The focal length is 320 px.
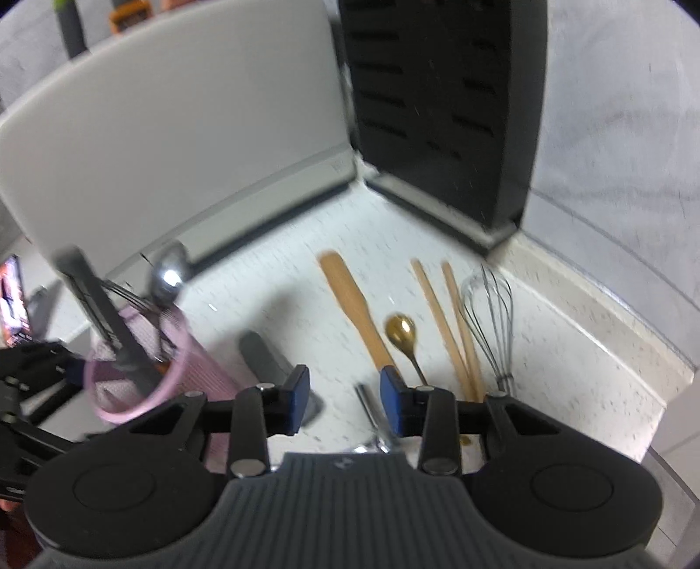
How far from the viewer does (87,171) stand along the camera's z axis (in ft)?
0.702

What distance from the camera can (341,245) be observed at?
1.161ft

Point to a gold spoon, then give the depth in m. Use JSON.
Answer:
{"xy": [400, 328], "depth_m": 0.268}

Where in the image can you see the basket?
[131, 385]

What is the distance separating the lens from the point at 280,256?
35.9cm

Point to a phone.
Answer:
(11, 302)

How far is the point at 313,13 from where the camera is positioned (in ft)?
0.803

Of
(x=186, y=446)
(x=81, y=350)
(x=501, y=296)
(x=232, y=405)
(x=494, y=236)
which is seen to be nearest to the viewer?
(x=186, y=446)

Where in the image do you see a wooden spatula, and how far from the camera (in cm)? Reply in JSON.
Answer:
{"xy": [355, 307], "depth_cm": 29.4}

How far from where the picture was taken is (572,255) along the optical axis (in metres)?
0.228

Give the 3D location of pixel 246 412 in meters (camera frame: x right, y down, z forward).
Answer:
(-0.025, 0.030, 0.078)

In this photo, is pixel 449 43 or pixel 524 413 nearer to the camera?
pixel 524 413

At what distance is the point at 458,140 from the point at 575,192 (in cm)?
10.1

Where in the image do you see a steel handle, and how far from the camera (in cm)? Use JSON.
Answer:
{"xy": [370, 407], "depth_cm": 23.4}

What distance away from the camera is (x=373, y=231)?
14.25 inches

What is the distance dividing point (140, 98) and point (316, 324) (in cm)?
26.5

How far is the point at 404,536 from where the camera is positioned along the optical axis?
0.130 ft

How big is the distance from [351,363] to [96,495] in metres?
0.229

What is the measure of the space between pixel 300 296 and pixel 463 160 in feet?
0.629

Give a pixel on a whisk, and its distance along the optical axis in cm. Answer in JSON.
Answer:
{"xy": [488, 315], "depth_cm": 26.7}

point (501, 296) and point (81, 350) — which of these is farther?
point (81, 350)

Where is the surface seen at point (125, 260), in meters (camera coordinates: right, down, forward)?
(-0.233, -0.036, 0.292)

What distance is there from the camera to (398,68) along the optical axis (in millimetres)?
205
